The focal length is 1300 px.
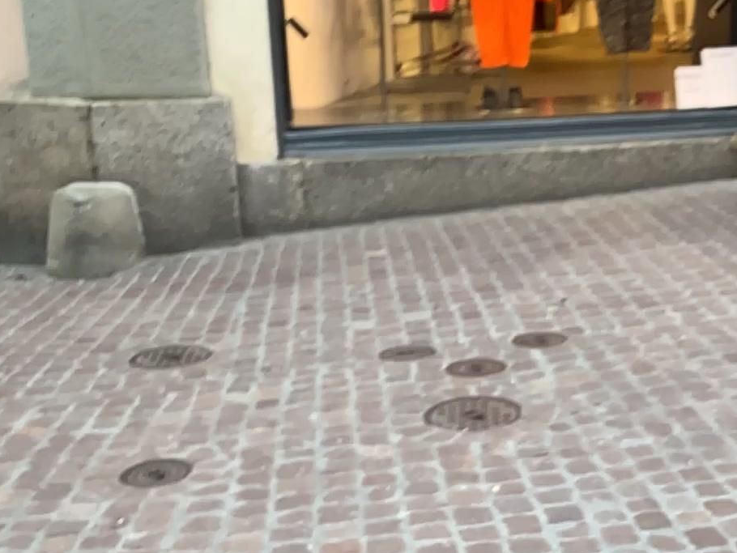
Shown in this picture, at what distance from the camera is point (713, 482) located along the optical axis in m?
3.14

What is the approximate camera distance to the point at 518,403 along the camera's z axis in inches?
152

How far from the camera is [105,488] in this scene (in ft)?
11.6

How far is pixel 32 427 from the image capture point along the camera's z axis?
4112mm

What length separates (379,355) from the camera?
4488 millimetres

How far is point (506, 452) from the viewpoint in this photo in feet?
11.4

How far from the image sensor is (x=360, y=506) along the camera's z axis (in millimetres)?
3231

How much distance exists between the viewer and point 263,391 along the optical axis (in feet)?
13.9
